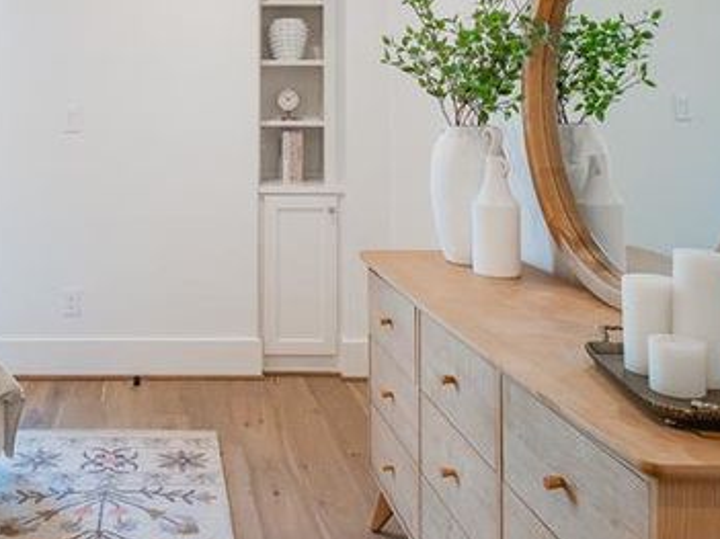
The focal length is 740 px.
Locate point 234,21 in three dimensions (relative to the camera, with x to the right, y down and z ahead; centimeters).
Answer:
(-58, -118, 337)

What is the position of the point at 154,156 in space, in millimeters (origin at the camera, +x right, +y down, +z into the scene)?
(-970, -528, 3382)

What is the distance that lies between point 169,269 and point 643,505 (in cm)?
266

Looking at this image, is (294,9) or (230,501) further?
(294,9)

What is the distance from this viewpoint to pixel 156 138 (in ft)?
11.0

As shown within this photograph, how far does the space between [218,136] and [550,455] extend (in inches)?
95.6

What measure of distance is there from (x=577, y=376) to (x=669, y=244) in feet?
1.61

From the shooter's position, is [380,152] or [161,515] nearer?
[161,515]

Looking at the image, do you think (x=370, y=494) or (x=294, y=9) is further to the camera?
(x=294, y=9)

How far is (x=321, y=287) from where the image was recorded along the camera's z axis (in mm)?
3748

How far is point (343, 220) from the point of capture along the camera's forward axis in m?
3.71

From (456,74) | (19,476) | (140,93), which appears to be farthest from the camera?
(140,93)

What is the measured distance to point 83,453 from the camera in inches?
108

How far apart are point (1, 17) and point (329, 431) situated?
2336mm

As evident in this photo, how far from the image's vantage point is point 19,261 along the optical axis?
329 centimetres

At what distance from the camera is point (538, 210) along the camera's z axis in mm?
2280

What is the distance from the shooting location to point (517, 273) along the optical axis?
7.13 ft

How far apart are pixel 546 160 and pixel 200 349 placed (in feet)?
6.73

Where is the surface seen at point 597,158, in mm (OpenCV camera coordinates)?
(547, -289, 2008)

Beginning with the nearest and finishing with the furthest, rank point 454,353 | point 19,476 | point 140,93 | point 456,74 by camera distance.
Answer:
point 454,353 < point 456,74 < point 19,476 < point 140,93

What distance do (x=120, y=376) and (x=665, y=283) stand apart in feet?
8.90

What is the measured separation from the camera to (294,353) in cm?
377

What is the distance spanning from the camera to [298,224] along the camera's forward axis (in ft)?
12.0
